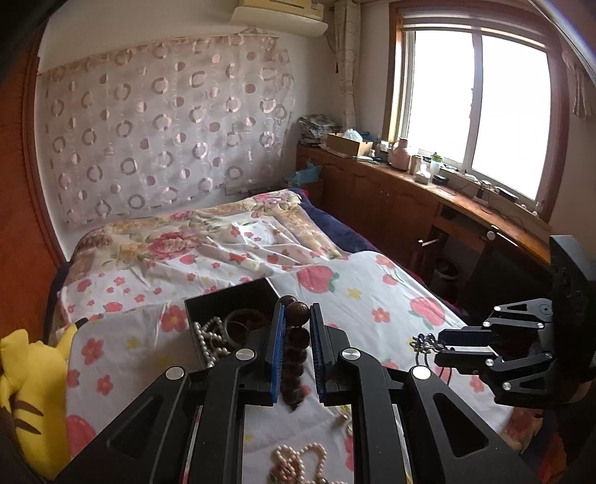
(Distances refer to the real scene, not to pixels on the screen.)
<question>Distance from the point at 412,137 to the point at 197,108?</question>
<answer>about 184 centimeters</answer>
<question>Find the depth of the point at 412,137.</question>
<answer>about 165 centimeters</answer>
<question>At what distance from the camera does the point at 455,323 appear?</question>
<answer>about 34 centimeters</answer>
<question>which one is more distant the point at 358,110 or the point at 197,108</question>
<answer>the point at 358,110</answer>
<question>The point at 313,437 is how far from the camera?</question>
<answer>about 20 centimeters</answer>
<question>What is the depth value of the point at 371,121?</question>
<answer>about 178 centimeters</answer>
